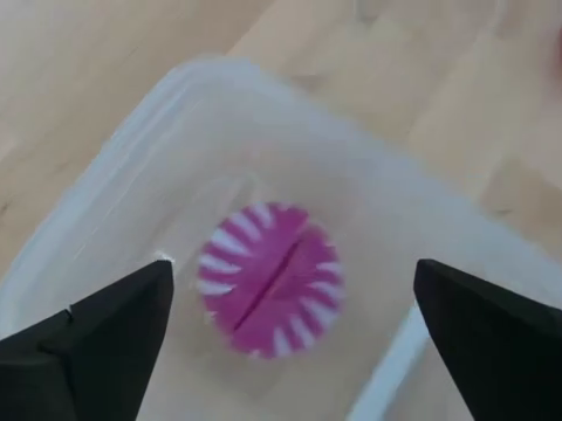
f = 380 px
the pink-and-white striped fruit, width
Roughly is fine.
50mm
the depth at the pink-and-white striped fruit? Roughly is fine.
125mm
